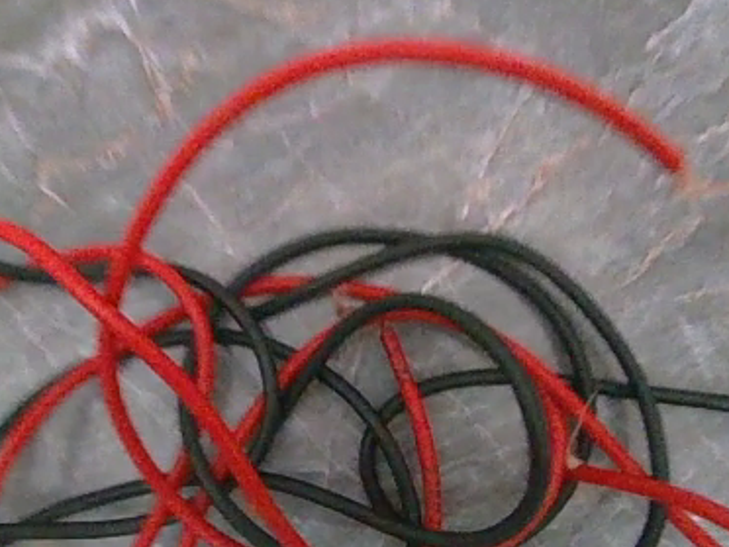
Prompt: At what distance from the camera does the spot at x=136, y=544 appear? Use cm.
Response: 14.4

Prompt: Can you tell how far the spot at x=240, y=326 is from the camera? Use cm.
Response: 15.5

Prompt: Quick one: depth of the spot at x=218, y=383? Use cm.
Response: 15.3

Prompt: Give an estimate of the distance between the spot at x=324, y=451 and the spot at x=218, y=383. Use cm.
Response: 2.5

Prompt: How far does the camera sit from the spot at x=49, y=306? Use cm.
Response: 15.5

Prompt: Give me the range from the camera to the spot at x=159, y=110. Use cm.
Response: 16.0

